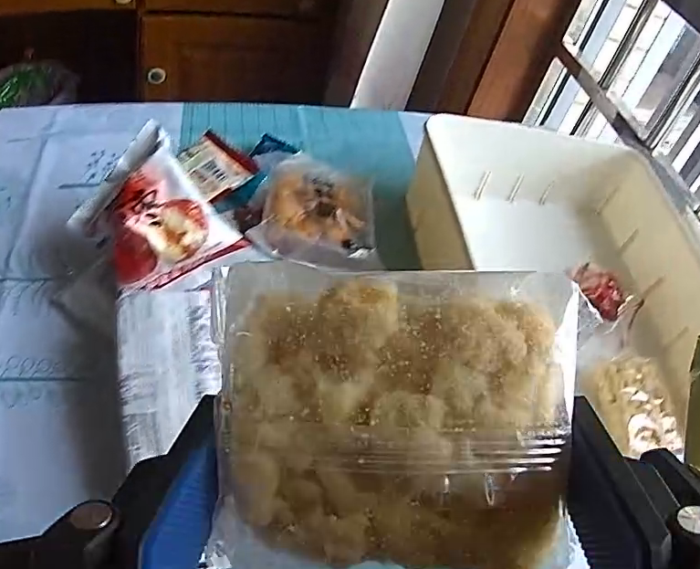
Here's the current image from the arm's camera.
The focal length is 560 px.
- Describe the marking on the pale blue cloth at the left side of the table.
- faint blue line designs
- what is distance between pixel (161, 5) and the table @ (26, 374)
- 74.4 centimeters
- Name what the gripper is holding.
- a clear packet of lumpy, tan food
- Tell me the distance from the camera to the table @ (26, 374).
- 33.5 centimeters
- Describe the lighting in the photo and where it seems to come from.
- Daylight seems to come from the window at the upper right.
- So how far away from us is pixel (483, 486) in this picture?
- 9.3 centimeters
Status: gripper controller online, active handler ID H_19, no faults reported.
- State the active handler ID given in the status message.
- The active handler ID is H_19.
